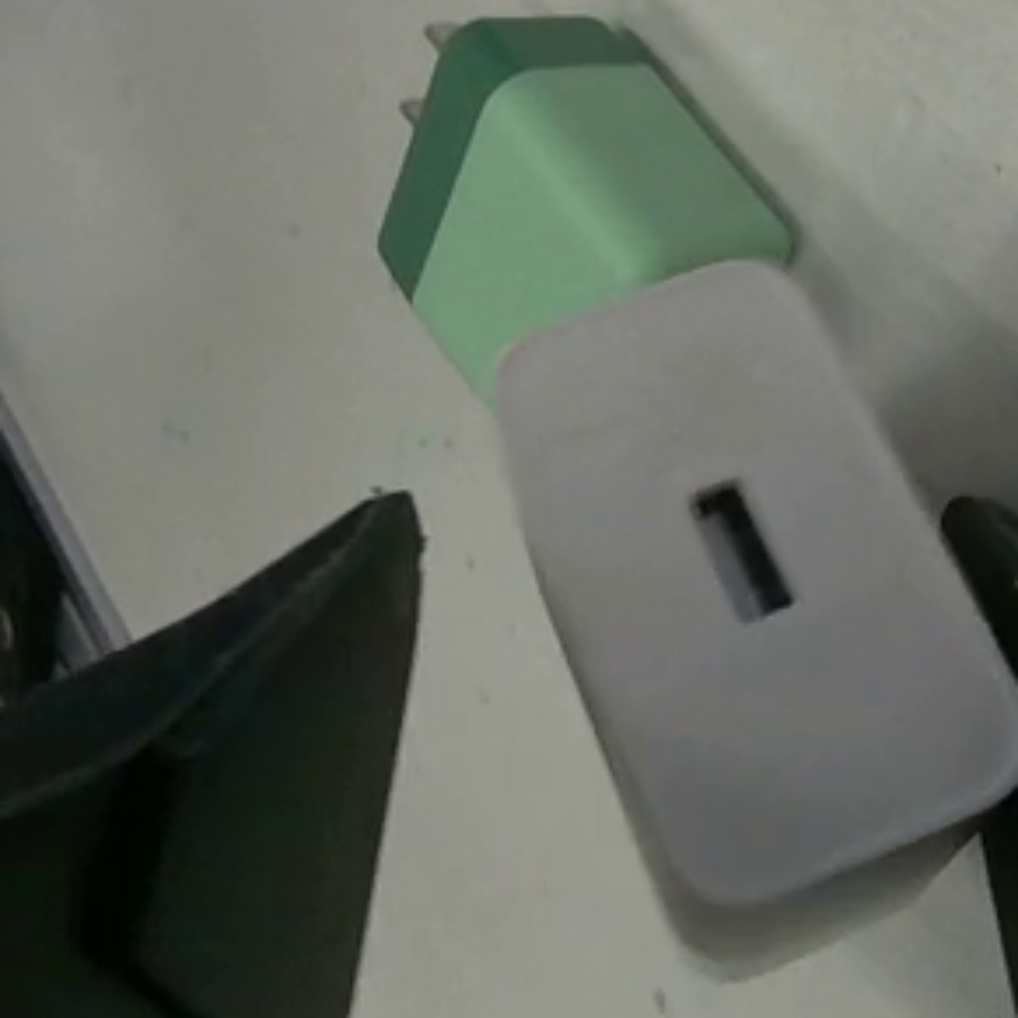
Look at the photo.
Question: Let me check the distance from the green plug at (561, 187) to the white plug at (799, 694). Answer in centimetres.
Answer: 6.8

Question: Which of these is closer to the viewer: the white plug at (799, 694) or the green plug at (561, 187)?
Answer: white plug

Question: How broad is the white plug at (799, 694)? Answer in centimetres.
Answer: 3.3

